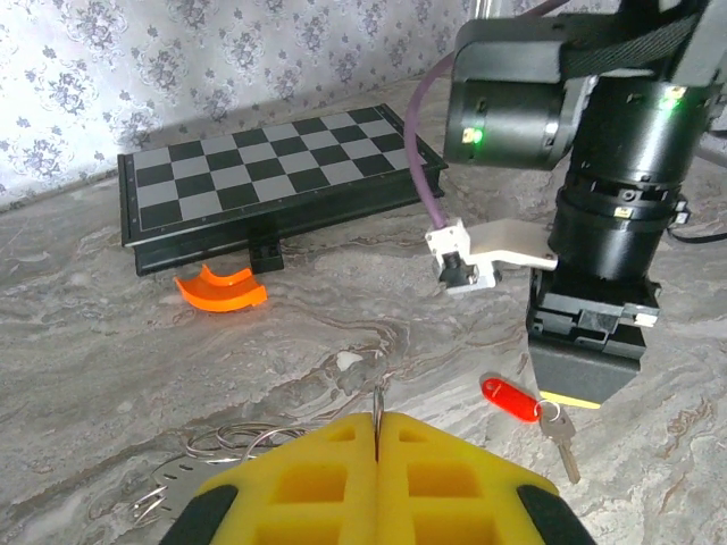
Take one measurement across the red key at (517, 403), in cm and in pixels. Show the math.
Actual size ≈ 4.8 cm
Edge pixels: (483, 383), (538, 416)
Size in pixels = sqrt((538 - 483)^2 + (416 - 383)^2) = 64 px
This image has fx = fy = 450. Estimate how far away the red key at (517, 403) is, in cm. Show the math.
Distance from the camera = focal length * actual size / size in pixels = 450 * 4.8 / 64 = 33.8 cm
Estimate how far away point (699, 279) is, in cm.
44.6
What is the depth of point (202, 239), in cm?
45.3
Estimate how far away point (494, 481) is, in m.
0.064
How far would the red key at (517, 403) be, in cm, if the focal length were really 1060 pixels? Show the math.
Distance from the camera = focal length * actual size / size in pixels = 1060 * 4.8 / 64 = 79.5 cm
